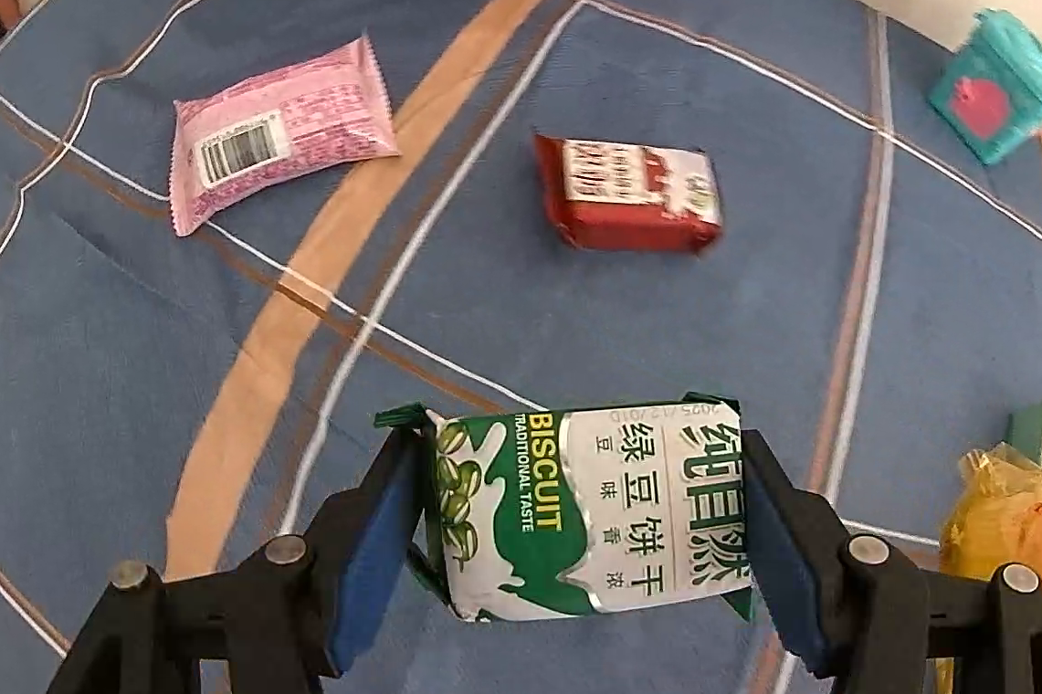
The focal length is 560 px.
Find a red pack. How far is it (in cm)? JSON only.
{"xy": [606, 194], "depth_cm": 21.3}
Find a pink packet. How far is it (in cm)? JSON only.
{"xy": [311, 115], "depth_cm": 20.1}
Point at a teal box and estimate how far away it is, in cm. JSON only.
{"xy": [1002, 87], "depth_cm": 26.4}
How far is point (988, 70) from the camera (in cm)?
26.6
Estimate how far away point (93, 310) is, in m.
0.171
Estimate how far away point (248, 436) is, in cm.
17.2
